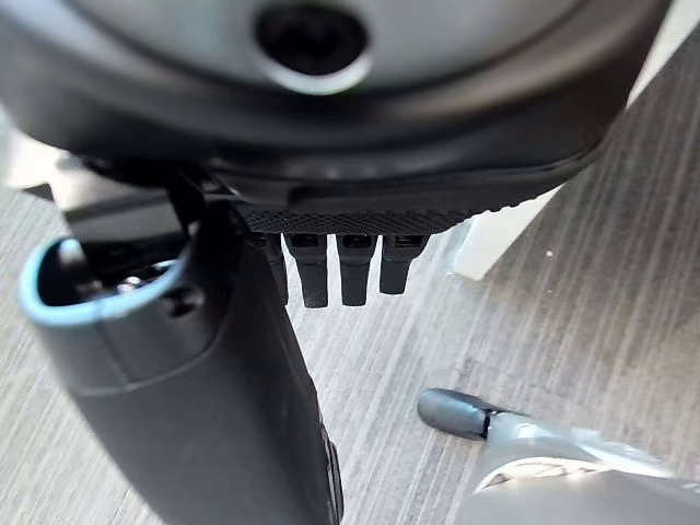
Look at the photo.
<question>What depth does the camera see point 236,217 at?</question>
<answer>2.6 in</answer>
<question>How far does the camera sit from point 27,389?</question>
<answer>26.1 in</answer>
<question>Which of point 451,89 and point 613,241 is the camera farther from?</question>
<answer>point 613,241</answer>
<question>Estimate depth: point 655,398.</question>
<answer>21.2 in</answer>
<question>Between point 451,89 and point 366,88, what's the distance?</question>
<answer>0.4 in</answer>
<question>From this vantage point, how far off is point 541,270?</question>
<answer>23.9 in</answer>
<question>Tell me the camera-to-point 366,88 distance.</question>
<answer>1.7 in</answer>
